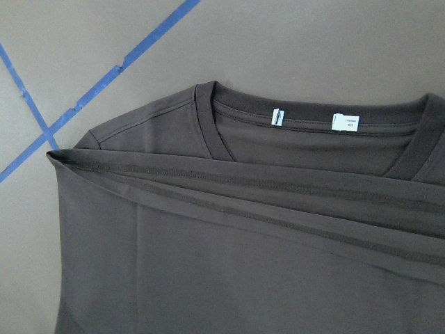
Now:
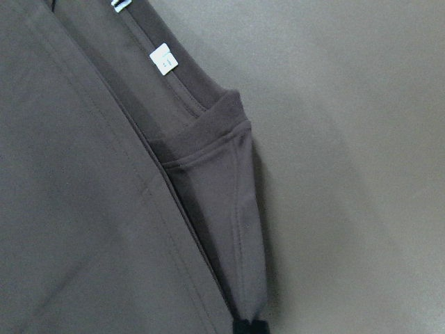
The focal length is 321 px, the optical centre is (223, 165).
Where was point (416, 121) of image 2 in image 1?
out of view
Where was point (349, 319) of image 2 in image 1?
out of view
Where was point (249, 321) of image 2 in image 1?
out of view
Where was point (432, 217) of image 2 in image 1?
out of view
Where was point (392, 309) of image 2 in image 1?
out of view
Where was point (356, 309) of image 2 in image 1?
out of view
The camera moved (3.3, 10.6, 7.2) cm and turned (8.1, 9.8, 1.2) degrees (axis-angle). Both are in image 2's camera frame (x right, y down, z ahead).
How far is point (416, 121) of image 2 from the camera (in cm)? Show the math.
Same point in image 1: out of view, so can't triangulate
Depth ≈ 18.7 cm
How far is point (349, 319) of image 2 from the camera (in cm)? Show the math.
Same point in image 1: out of view, so can't triangulate
Depth ≈ 19.6 cm
